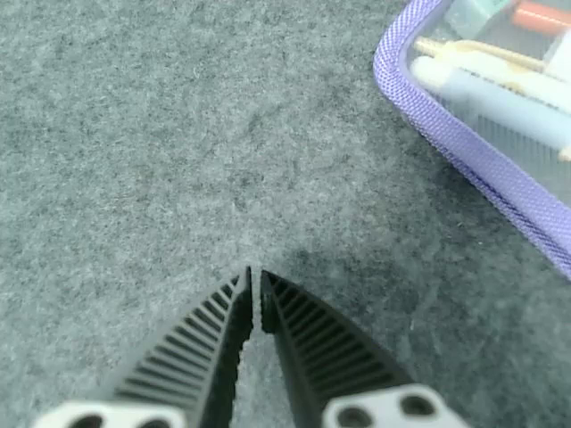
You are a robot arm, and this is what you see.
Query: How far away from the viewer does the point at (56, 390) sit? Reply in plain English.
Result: I'd say 6.0 inches.
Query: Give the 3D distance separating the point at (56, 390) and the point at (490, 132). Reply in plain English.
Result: Roughly 7.6 inches in a straight line.
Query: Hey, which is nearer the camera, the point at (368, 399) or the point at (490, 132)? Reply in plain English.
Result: The point at (368, 399), by the look of it.
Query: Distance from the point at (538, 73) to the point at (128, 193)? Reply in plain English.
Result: Close to 6.6 inches.
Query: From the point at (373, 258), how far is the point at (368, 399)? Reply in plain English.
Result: ~3.3 inches
